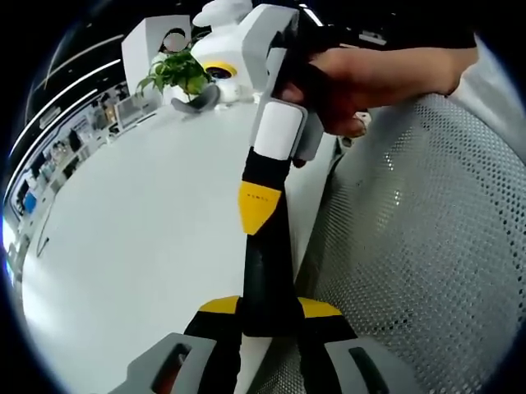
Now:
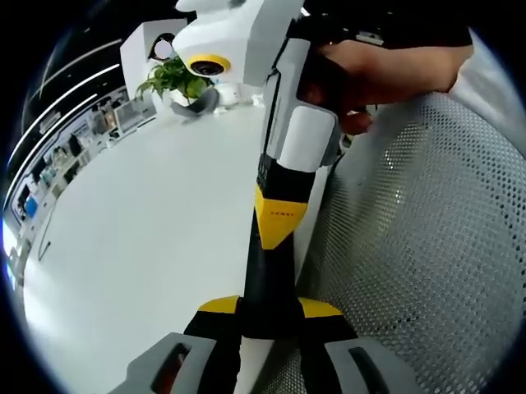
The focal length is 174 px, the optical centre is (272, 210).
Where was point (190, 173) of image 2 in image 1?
[189, 170]
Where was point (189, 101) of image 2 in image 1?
[189, 97]
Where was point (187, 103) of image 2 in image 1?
[188, 99]
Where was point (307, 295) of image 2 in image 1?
[306, 295]
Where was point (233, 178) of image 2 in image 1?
[233, 176]
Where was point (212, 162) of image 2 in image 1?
[212, 159]
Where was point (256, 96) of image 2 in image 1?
[257, 94]
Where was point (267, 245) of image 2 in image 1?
moved
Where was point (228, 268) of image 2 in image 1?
[226, 267]
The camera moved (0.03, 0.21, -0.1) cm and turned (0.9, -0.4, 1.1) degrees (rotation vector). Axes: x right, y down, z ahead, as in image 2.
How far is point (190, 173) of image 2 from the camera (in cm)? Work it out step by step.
In image 1: (189, 170)
Lens distortion: too large to triangulate
Depth by eye ≈ 25.2 cm
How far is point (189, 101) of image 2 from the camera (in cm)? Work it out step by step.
In image 1: (189, 97)
Lens distortion: too large to triangulate
Depth by eye ≈ 51.5 cm
